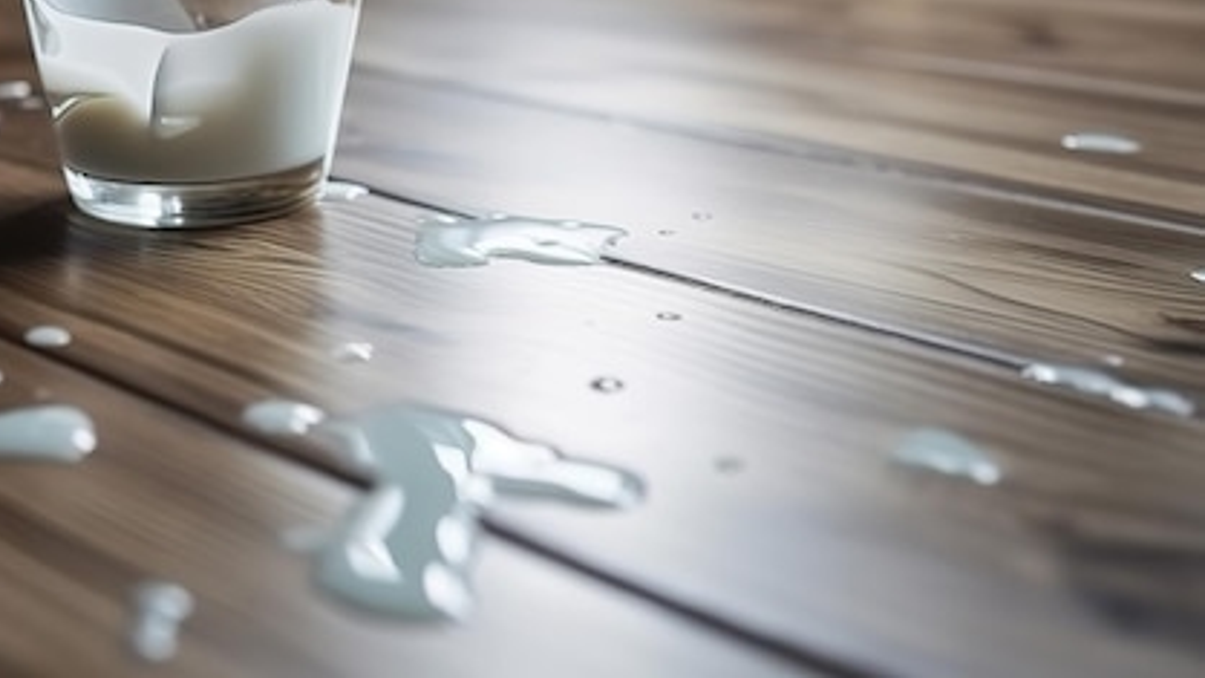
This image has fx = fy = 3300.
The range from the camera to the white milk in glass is 69 centimeters.
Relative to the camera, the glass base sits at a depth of 71 centimeters.
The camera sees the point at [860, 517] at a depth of 56 centimeters.
